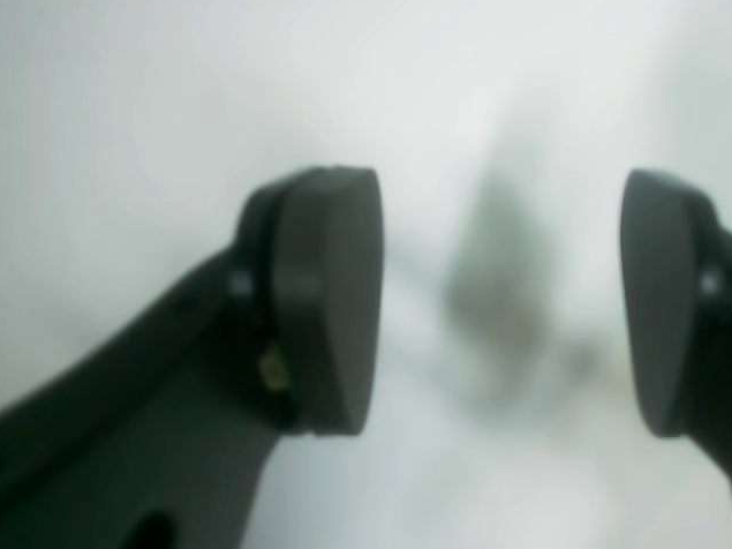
depth to point column 59, row 445 (cm) = 6.4
closer one (point column 624, row 423, point column 507, row 74) = point column 624, row 423
distance from camera to point column 605, row 232 (cm) = 20.0
